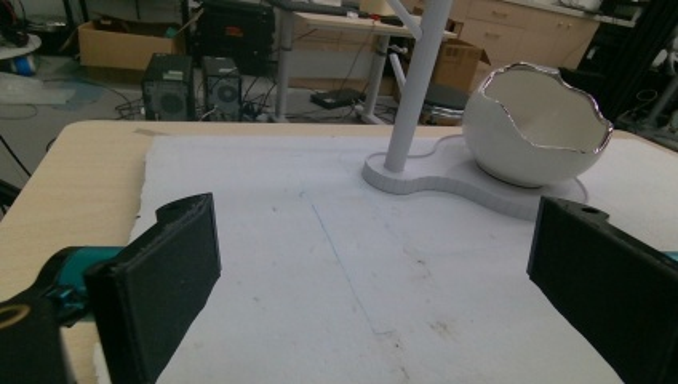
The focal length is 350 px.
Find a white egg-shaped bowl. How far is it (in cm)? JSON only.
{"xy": [538, 130], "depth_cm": 39.5}
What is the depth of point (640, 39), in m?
1.201
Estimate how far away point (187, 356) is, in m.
0.168
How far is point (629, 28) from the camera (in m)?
3.313
